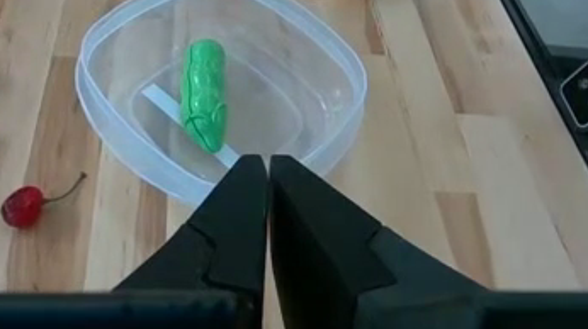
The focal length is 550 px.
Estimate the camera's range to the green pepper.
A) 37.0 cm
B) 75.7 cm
A) 37.0 cm
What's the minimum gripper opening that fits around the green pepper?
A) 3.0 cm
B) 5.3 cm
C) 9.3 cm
A) 3.0 cm
